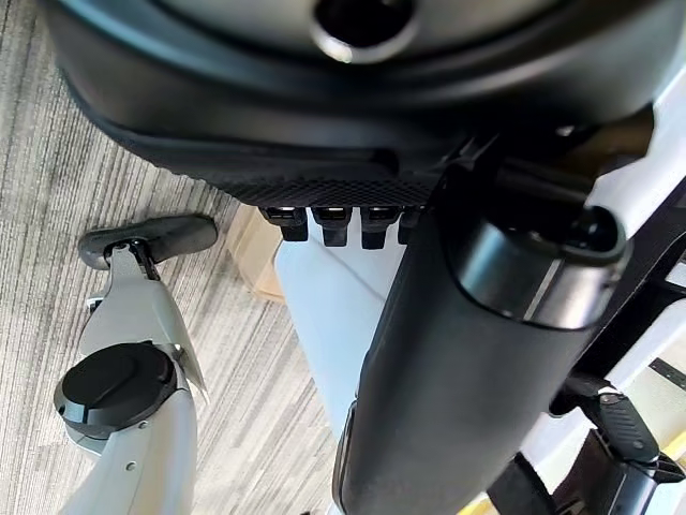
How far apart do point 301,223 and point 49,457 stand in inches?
35.27

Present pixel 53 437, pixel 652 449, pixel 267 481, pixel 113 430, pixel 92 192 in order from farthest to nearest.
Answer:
pixel 267 481, pixel 53 437, pixel 92 192, pixel 113 430, pixel 652 449

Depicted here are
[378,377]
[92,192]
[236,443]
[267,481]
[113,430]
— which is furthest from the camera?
[267,481]

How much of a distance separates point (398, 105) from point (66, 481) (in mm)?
1056

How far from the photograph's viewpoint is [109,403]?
0.24m

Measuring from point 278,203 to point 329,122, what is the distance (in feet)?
0.15

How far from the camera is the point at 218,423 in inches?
32.62

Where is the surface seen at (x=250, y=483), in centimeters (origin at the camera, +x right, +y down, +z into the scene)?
(-34.9, 67.4, 104.1)

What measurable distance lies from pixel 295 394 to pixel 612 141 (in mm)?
965

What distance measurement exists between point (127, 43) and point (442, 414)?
0.256 ft

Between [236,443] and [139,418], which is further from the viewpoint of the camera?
[236,443]

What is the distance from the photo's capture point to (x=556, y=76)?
4.3 centimetres

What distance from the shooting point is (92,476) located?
8.14 inches

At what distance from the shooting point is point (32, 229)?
0.45 m

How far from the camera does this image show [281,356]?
80.9 centimetres

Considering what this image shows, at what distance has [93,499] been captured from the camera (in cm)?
18.8

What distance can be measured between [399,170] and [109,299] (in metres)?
0.43

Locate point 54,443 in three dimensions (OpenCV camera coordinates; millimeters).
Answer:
(-621, 349, 652)

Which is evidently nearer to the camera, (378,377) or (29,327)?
(378,377)

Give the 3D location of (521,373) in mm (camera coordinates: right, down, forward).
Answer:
(30, 19, 60)

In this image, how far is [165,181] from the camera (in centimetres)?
49.1

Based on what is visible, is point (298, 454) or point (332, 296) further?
point (298, 454)

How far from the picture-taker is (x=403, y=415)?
0.07 m
